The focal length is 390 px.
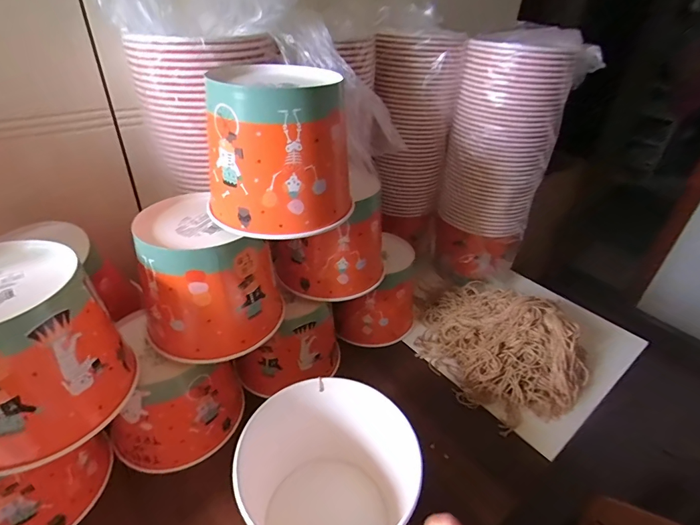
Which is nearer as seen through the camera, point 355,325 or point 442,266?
point 355,325

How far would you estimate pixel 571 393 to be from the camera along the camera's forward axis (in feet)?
1.84

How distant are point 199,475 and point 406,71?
63.8 centimetres

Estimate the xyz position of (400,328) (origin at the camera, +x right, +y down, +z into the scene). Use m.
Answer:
(0.084, 0.110, 0.647)

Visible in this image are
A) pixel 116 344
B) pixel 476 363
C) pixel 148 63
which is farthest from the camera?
pixel 476 363

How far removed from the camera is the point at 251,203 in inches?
14.62

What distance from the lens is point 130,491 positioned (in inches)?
17.22

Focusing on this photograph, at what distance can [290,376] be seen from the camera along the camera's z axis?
1.755 feet

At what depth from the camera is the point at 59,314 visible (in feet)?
1.02

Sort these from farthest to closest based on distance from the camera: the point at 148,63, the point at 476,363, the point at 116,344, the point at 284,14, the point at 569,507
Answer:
the point at 569,507 → the point at 476,363 → the point at 284,14 → the point at 148,63 → the point at 116,344

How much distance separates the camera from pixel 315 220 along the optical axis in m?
0.39

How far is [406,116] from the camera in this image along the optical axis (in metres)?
0.68

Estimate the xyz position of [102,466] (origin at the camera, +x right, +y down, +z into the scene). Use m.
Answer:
(-0.284, 0.234, 0.447)

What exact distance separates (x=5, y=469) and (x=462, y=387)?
1.731 feet

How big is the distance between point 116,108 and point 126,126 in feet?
0.08

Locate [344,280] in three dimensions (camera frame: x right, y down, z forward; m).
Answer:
(-0.007, 0.024, 0.507)

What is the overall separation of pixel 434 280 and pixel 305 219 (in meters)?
0.49

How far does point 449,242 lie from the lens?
0.77 m

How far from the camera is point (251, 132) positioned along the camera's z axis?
0.34 m

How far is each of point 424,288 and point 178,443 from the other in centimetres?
52.7

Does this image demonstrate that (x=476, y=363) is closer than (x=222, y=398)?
No

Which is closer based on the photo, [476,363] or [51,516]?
[51,516]

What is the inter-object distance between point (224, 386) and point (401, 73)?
0.54m
